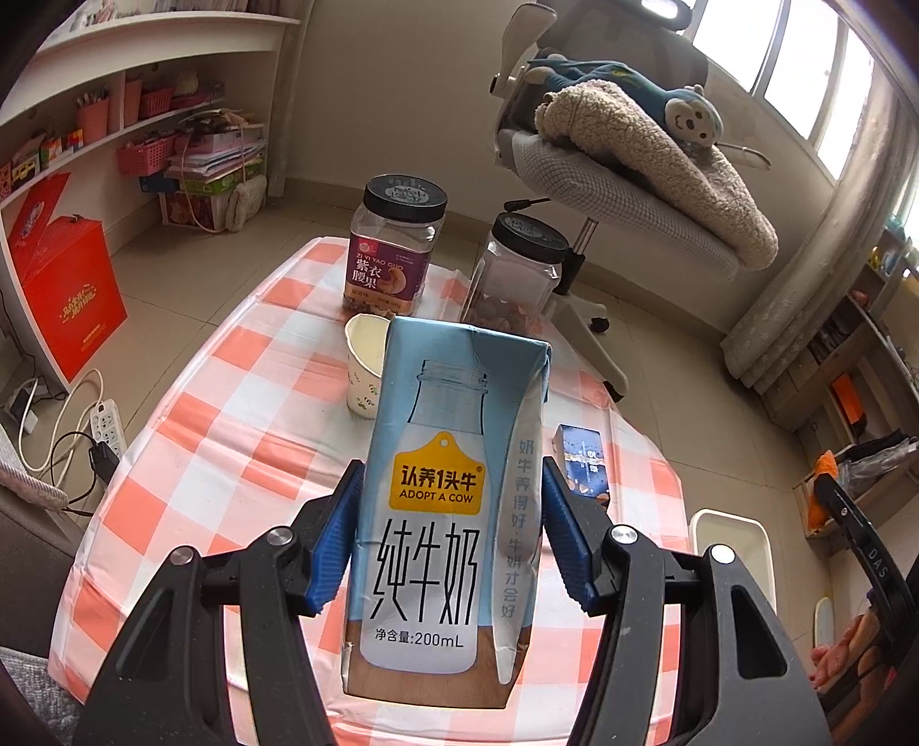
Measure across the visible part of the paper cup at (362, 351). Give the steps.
Actual span ≈ 9.7 cm
Opposite edges: (355, 412), (368, 314)
Span in pixels = √((368 - 355)² + (412 - 314)²) = 99 px
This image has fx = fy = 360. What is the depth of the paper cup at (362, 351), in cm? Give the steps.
Distance from the camera = focal length · actual span / span in pixels = 360 · 9.7 / 99 = 35.3 cm
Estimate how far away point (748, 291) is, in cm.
113.7
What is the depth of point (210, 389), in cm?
31.3
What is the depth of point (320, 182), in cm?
113.7
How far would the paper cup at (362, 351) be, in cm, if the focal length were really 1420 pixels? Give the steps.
Distance from the camera = focal length · actual span / span in pixels = 1420 · 9.7 / 99 = 139.1 cm
